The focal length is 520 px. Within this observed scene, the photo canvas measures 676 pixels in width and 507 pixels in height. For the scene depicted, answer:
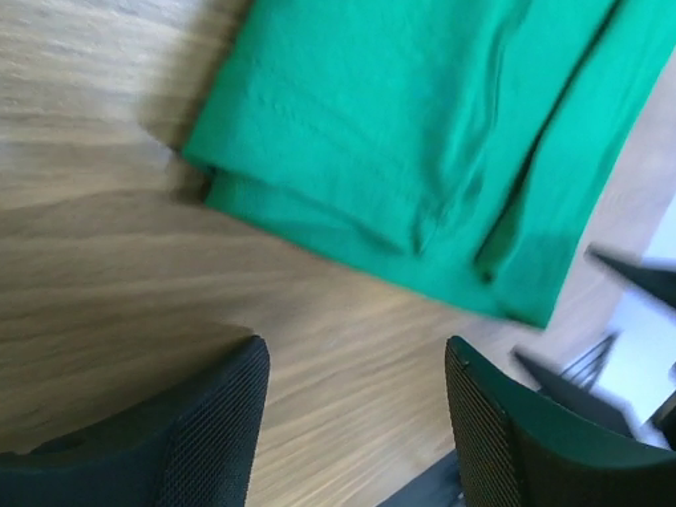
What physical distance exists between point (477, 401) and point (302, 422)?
10.0cm

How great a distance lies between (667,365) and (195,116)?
0.723 meters

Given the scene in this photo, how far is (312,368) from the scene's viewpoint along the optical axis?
176mm

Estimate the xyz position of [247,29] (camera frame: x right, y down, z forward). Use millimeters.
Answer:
(-16, -40, 97)

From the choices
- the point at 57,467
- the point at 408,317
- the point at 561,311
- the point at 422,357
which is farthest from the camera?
the point at 561,311

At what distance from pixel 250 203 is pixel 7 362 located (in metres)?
0.054

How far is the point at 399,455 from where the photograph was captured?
0.276 meters

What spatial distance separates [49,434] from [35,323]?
1.12 inches

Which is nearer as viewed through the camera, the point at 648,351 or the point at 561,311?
the point at 561,311

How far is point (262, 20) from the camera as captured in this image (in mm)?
97

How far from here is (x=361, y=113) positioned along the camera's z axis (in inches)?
4.97

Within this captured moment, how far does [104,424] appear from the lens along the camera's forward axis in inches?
3.48

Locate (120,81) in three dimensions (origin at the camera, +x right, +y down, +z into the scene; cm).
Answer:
(-3.7, -2.9, 9.3)

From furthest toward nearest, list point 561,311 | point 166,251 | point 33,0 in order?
point 561,311
point 166,251
point 33,0

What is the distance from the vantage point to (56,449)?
7.4 centimetres

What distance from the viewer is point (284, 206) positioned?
12.0 cm

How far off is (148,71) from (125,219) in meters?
0.028

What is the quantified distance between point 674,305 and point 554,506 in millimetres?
202

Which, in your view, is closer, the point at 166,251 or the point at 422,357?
the point at 166,251

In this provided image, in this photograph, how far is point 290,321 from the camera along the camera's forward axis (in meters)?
0.156

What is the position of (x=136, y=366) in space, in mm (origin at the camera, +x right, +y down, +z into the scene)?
(-46, 26, 120)

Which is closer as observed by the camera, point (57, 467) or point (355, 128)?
point (57, 467)

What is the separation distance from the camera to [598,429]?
0.260 feet
